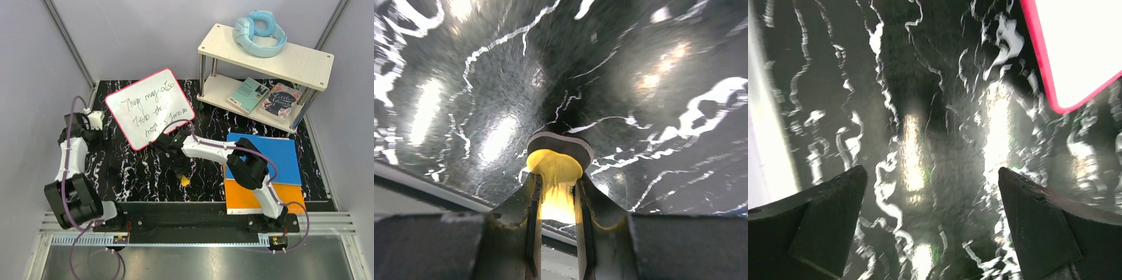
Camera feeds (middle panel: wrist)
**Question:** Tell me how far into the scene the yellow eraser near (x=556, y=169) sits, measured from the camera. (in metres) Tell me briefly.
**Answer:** Relative to the camera, the yellow eraser near (x=556, y=169) sits at a depth of 0.121 metres.

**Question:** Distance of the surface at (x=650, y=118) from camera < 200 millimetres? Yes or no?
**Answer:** Yes.

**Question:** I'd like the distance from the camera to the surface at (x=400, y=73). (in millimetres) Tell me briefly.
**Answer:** The estimated depth of the surface at (x=400, y=73) from the camera is 127 millimetres.

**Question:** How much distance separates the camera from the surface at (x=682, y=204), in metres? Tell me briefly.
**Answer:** The surface at (x=682, y=204) sits 0.198 metres from the camera.

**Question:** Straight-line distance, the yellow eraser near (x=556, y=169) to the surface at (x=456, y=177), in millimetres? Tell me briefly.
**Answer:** The estimated distance from the surface at (x=456, y=177) to the yellow eraser near (x=556, y=169) is 113 millimetres.

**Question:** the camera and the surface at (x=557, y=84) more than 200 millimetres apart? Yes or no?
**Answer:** No.

